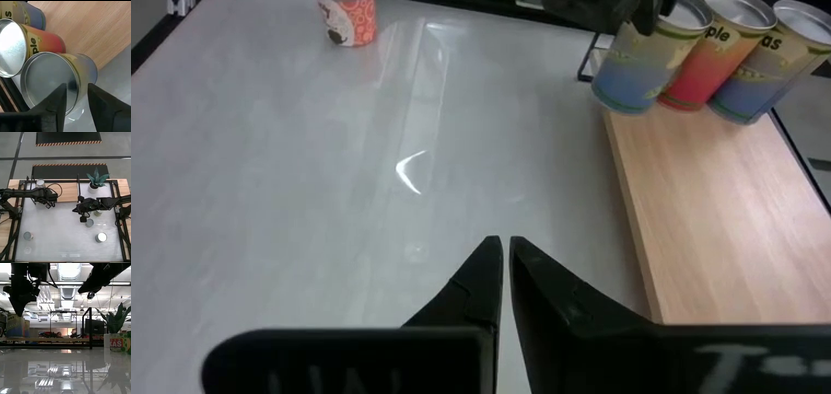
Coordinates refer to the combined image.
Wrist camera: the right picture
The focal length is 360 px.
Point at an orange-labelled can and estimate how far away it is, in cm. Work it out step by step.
Pixel: (347, 21)
Edge pixels: (326, 23), (375, 23)
Span in the image = 375 - 326 = 49 px
Actual span ≈ 5.5 cm
Distance = focal length × actual span / span in the image = 360 × 5.5 / 49 = 40.4 cm
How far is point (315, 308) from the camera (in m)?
0.265
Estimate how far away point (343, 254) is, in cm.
29.0
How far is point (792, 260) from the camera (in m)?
0.297
